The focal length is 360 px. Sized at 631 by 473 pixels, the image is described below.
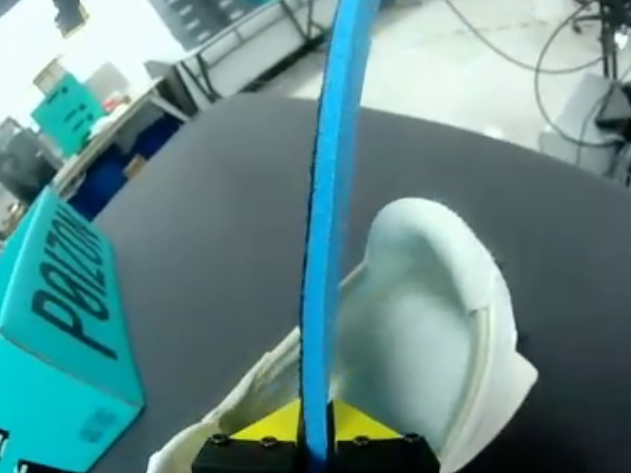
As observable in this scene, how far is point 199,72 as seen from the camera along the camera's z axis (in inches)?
104.30

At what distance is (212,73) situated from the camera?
9.050ft

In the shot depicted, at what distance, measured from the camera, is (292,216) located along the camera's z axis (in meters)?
0.353

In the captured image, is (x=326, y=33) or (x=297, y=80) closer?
(x=297, y=80)

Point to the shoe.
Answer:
(446, 334)

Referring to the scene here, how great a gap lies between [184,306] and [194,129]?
0.500 m

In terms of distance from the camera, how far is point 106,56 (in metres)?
2.200

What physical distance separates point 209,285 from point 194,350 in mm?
71

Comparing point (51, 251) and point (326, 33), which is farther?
point (326, 33)

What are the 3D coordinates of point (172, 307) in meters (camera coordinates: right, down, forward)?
(-0.153, 0.074, 0.354)

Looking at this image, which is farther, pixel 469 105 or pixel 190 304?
pixel 469 105

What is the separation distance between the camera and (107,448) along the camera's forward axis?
0.861 ft

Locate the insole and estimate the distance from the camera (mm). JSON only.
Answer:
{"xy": [328, 190], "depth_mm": 82}

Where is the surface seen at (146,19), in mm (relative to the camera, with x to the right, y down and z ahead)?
(-1328, -1756, 2240)

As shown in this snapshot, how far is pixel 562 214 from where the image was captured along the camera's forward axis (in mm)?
213

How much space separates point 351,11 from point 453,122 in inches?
67.59

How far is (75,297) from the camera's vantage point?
0.318m

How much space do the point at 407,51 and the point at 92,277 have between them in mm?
2568

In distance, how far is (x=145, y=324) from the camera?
0.359 meters
